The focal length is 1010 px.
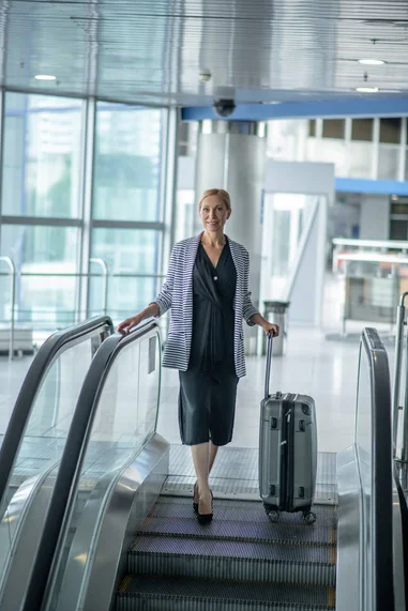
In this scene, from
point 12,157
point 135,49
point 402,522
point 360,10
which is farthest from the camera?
point 12,157

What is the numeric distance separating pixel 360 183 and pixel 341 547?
30.2 m

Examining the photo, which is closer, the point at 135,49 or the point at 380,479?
the point at 380,479

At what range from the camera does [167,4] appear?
6.99m

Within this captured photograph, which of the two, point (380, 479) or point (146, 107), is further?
point (146, 107)

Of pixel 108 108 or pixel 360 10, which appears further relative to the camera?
pixel 108 108

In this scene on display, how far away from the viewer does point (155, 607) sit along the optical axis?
16.4 ft

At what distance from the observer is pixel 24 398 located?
176 inches

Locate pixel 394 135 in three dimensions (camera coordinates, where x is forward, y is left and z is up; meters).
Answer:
(36.15, -6.81, 6.08)

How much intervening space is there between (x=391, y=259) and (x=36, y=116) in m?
6.91

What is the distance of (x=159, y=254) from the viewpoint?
14950mm

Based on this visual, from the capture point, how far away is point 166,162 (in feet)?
48.6

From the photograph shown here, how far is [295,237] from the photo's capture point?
61.6 feet

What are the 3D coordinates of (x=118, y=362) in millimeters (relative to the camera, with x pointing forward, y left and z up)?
(5331, 452, -299)

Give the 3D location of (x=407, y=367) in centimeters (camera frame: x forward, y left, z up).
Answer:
(697, -140, -43)

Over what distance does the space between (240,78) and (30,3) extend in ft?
12.9

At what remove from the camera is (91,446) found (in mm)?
4979

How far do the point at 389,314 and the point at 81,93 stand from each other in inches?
248

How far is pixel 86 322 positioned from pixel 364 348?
1.49 metres

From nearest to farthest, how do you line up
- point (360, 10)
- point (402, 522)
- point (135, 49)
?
point (402, 522), point (360, 10), point (135, 49)

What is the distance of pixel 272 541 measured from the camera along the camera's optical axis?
5408mm

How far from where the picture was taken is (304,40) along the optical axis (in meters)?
8.23

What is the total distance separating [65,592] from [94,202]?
1012cm
